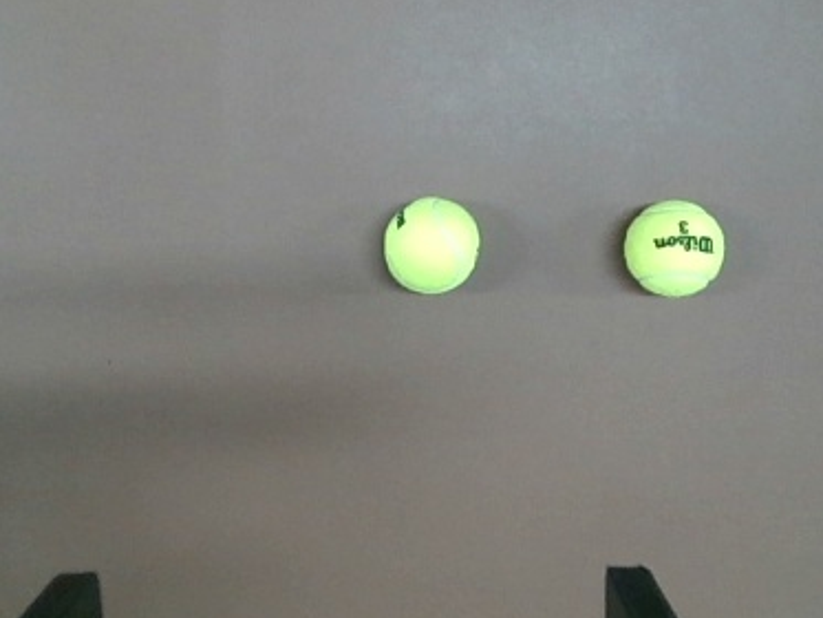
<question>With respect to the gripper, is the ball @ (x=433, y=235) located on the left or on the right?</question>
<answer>right</answer>
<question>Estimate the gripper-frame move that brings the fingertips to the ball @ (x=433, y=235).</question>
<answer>right: 1.2 inches; up: 1.5 inches; forward: 16.5 inches</answer>
